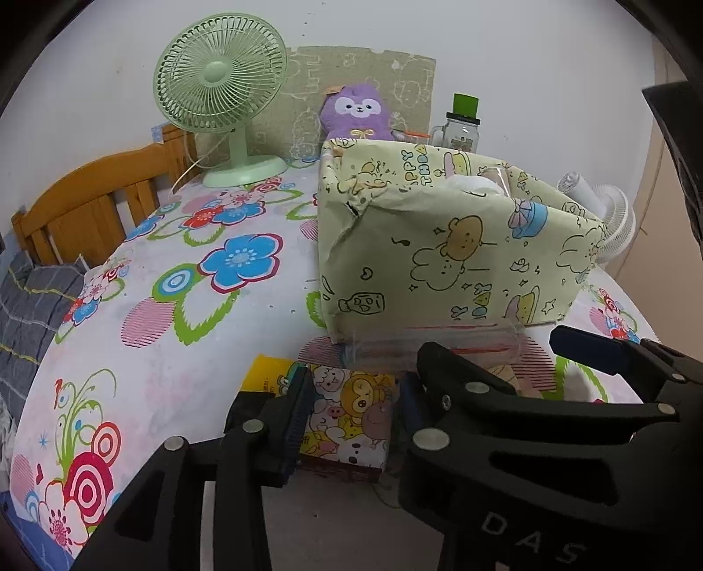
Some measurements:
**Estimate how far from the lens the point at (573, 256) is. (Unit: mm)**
132 mm.

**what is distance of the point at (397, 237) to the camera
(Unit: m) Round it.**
0.11 m.

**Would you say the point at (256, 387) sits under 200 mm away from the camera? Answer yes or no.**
Yes.

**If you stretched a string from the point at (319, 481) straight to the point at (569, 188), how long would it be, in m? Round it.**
0.82 m.

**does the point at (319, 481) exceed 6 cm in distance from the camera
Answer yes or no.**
Yes.

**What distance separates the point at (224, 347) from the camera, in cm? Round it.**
16 cm.

